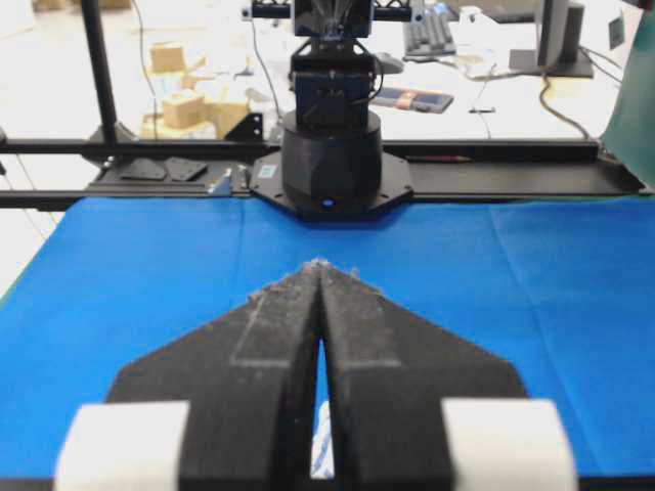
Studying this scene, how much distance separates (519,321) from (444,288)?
79 millimetres

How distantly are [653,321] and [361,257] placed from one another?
0.281m

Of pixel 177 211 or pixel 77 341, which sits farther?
pixel 177 211

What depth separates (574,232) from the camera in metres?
0.733

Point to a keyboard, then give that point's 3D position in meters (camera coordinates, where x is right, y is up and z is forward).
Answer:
(430, 35), at (0.254, 0.527, 1.587)

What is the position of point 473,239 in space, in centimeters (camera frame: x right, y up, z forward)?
(16.3, 1.8, 72.4)

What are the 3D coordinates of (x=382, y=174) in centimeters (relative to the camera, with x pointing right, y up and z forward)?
(7.3, 10.1, 82.6)

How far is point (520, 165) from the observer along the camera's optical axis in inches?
35.15

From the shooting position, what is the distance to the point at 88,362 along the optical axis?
0.543m

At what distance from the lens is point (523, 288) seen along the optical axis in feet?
2.118

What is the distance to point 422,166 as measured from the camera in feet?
2.903

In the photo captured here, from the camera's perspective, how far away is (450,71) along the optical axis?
4.362 ft

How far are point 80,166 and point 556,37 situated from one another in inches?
40.49

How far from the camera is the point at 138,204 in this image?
0.786m

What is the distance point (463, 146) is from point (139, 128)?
49.3 cm

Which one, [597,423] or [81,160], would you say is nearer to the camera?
[597,423]

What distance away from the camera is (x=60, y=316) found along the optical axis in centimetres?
59.5

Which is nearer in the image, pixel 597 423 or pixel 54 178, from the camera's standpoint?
pixel 597 423
